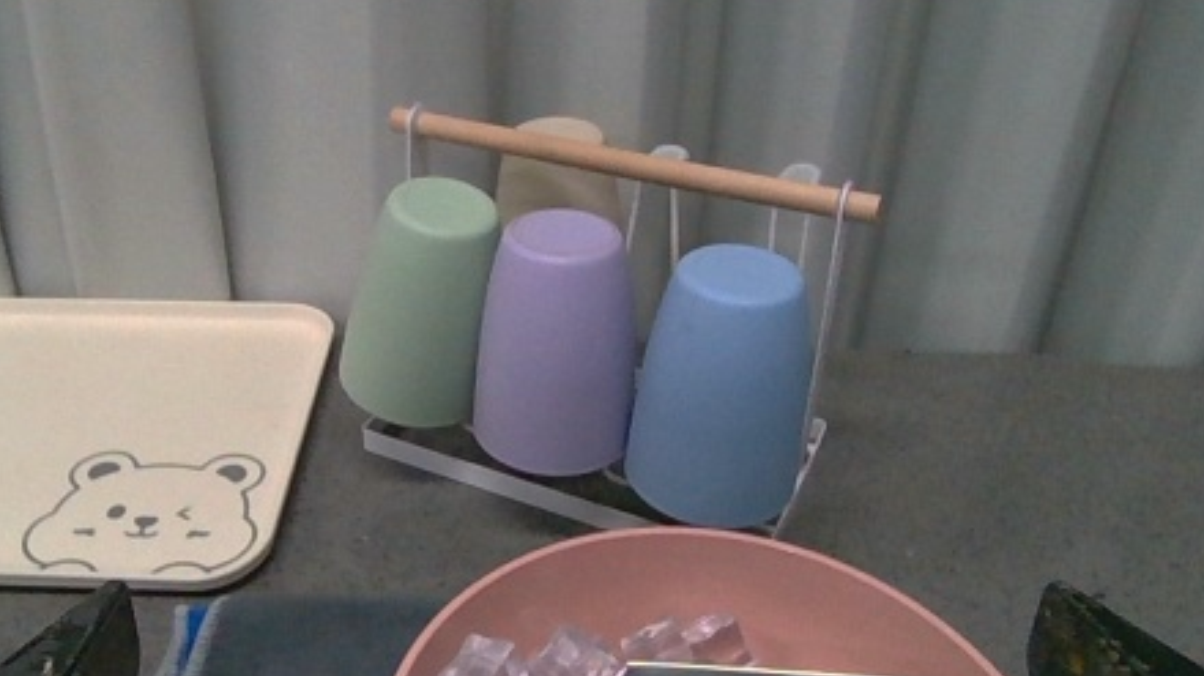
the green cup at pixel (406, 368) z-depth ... 52.7 centimeters.
